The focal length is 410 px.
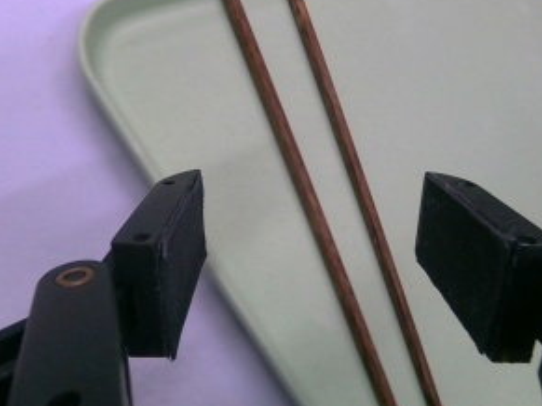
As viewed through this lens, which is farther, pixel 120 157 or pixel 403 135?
pixel 403 135

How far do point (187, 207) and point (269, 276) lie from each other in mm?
73

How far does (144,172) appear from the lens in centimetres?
14.4

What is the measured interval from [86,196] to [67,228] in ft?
0.042

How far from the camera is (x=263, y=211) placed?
0.162 meters

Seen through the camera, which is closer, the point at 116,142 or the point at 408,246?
the point at 116,142

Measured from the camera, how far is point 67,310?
6.0 centimetres

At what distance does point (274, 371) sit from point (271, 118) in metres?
0.102

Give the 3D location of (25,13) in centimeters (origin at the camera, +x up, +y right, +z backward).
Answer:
(7.5, -9.7, -15.7)

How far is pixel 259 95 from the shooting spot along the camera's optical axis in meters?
0.180

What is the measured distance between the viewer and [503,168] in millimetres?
225

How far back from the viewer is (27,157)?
14.0 centimetres

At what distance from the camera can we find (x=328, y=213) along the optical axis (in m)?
0.173

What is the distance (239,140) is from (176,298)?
0.099 meters

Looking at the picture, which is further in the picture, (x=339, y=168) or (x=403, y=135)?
(x=403, y=135)

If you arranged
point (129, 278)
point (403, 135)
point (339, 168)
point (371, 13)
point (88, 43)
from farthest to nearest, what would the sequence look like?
point (371, 13) → point (403, 135) → point (339, 168) → point (88, 43) → point (129, 278)

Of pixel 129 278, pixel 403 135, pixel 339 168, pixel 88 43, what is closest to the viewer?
pixel 129 278

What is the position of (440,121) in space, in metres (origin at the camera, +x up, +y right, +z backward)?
(0.044, 0.092, -0.219)

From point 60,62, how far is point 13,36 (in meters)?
0.019

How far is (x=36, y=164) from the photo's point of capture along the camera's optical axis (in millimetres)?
140

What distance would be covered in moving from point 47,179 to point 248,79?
9.3 centimetres

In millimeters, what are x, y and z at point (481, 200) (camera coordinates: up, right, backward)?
(1, 45, -86)

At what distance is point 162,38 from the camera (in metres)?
0.171
